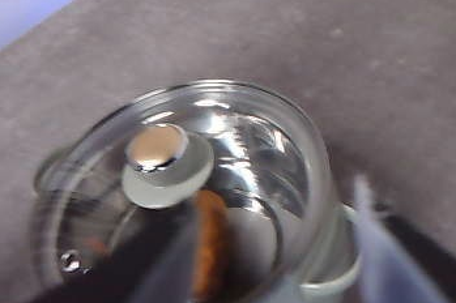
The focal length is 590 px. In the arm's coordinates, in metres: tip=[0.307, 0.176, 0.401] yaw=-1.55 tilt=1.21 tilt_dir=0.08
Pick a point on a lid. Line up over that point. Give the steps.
Lid: pixel (258, 148)
Where the gripper would land: below the picture
Gap right in the picture ≈ -0.057 m
Gap up in the picture ≈ 0.280 m
Picture right, in the arm's axes = (cos(yaw), sin(yaw)) = (cos(-1.55), sin(-1.55)) = (0.021, -1.000)
Picture up, in the arm's axes = (-sin(yaw), cos(yaw)) = (1.000, 0.021)
Move = gap right × picture right + gap up × picture up = -0.057 × (0.021, -1.000) + 0.280 × (1.000, 0.021) = (0.279, 0.063) m
New position = tip + move = (0.307, 0.176) + (0.279, 0.063) = (0.586, 0.239) m
Length of the move = √(0.279² + 0.063²) = 0.286 m
Lined up to begin with (within 0.02 m)? 0.286 ≥ 0.02, so no
